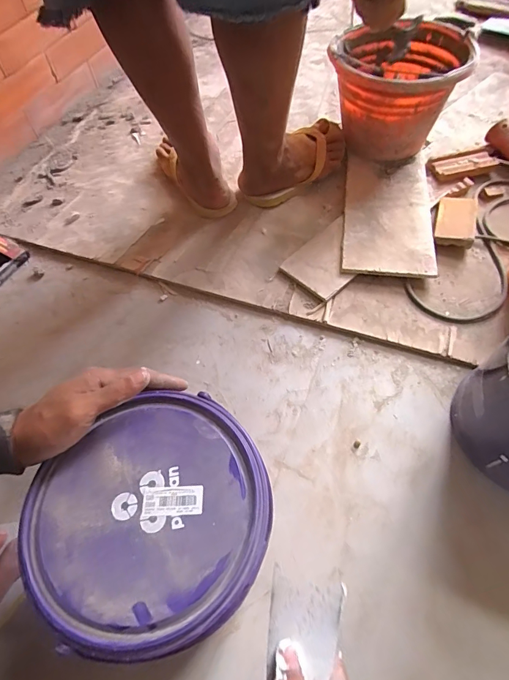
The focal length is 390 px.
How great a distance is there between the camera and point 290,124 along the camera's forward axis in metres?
0.907

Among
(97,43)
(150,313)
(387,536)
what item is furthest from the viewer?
(97,43)

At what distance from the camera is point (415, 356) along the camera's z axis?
563 mm

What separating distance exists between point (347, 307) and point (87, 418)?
423 mm

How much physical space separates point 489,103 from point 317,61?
439mm

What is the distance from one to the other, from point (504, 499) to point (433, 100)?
617 millimetres

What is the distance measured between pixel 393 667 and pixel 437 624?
0.199 ft

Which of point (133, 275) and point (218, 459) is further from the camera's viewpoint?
point (133, 275)

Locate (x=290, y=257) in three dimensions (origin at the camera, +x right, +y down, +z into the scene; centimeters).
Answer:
(6.0, -13.7, 65.7)

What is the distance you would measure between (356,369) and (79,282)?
1.548ft

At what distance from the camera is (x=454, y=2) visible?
4.082ft

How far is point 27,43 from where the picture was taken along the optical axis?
839mm

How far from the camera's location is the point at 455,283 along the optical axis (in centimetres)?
61.9

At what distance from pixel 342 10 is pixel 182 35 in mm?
976

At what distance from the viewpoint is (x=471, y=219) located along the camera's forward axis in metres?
0.656

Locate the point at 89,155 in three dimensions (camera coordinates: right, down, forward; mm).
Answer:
(-359, -401, 858)

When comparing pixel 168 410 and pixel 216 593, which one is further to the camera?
pixel 168 410

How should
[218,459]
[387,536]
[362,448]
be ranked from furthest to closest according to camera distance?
[362,448]
[387,536]
[218,459]

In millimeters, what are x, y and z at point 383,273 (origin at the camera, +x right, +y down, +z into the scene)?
(201, -104, 616)

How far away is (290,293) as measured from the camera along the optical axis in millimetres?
624

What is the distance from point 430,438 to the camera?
499 mm

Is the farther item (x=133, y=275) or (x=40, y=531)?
(x=133, y=275)

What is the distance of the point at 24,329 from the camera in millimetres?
628
